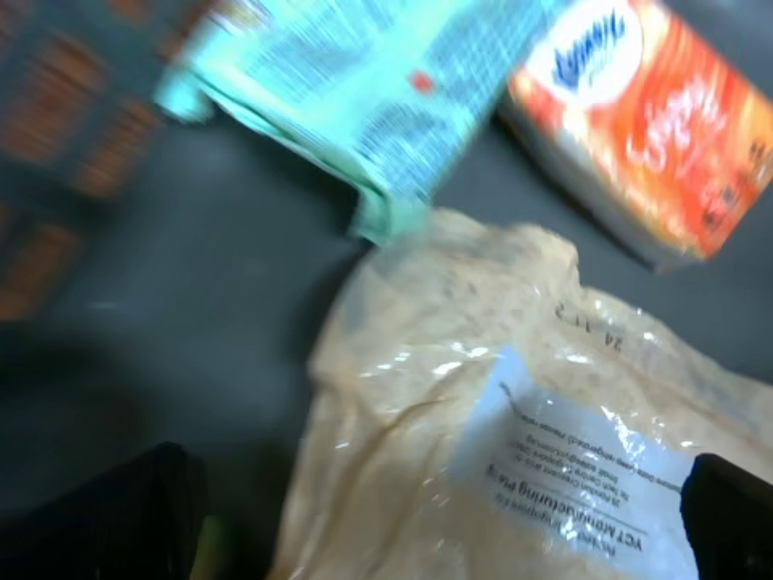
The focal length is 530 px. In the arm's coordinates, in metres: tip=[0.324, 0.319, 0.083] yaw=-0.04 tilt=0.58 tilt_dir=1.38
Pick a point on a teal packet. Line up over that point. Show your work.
Teal packet: pixel (364, 79)
Going straight down, the gripper lands at: (426, 453)
Gap right in the image ≈ -0.018 m
Gap up in the image ≈ 0.091 m
Image right, in the arm's axes = (cos(yaw), sin(yaw)) = (cos(-0.04), sin(-0.04)) = (0.999, -0.040)
Image up, in the arm's axes = (-sin(yaw), cos(yaw)) = (0.040, 0.999)
Move = gap right × image right + gap up × image up = -0.018 × (0.999, -0.040) + 0.091 × (0.040, 0.999) = (-0.014, 0.092) m
Goal = tip + move = (0.324, 0.319) + (-0.014, 0.092) = (0.310, 0.411) m
Distance to move = √((-0.014)² + 0.092²) = 0.093 m
Lined up to begin with (within 0.02 m)? 0.093 ≥ 0.02, so no
